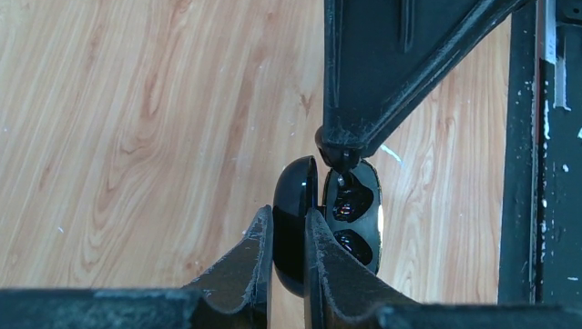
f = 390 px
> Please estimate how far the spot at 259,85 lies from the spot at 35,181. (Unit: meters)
0.242 m
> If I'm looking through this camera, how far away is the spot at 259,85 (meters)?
0.412 m
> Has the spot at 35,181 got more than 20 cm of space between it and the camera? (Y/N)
Y
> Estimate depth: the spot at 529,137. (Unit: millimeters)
393 mm
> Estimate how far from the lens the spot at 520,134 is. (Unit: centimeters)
39.3 cm
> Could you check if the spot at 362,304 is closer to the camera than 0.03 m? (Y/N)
N
